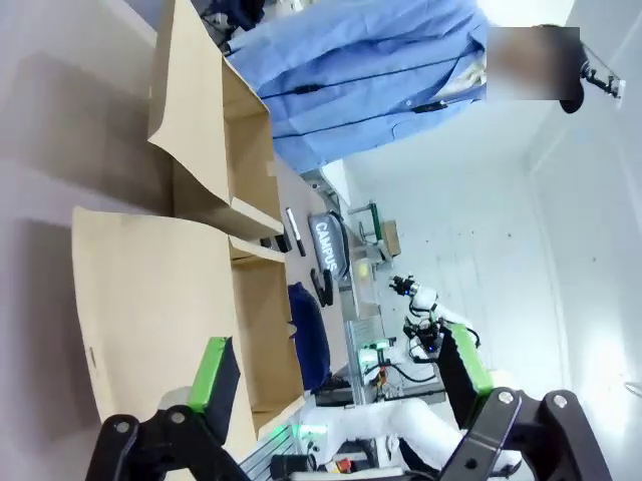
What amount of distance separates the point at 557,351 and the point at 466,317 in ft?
3.193

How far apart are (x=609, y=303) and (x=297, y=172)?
105.42 inches

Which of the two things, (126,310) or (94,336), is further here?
(126,310)

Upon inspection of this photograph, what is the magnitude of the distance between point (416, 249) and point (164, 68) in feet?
10.914

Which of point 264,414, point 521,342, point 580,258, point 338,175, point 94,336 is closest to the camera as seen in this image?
point 94,336

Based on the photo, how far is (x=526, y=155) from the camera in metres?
3.170

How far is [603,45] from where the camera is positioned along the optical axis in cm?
172.2

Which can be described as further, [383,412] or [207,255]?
[383,412]

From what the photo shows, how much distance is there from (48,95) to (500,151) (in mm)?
3553

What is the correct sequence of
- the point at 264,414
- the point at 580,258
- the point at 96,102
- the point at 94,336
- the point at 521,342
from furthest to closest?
the point at 521,342 → the point at 580,258 → the point at 264,414 → the point at 96,102 → the point at 94,336

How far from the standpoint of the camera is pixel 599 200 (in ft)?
7.379

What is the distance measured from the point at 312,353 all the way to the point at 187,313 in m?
0.431

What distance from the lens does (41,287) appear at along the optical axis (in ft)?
0.779

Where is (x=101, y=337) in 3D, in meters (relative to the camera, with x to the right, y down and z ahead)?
(-0.155, 0.065, 0.220)

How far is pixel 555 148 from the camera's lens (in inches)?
108.05

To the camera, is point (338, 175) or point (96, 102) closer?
point (96, 102)

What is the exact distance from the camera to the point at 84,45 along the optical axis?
0.302 meters

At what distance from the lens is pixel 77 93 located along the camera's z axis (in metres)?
0.296

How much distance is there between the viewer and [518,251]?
10.202ft

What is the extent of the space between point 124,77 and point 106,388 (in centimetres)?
35.9

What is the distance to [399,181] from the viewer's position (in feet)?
11.677

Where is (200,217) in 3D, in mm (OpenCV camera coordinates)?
(-152, -35, 440)

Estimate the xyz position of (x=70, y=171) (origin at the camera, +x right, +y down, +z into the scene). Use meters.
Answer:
(-0.238, -0.071, 0.285)
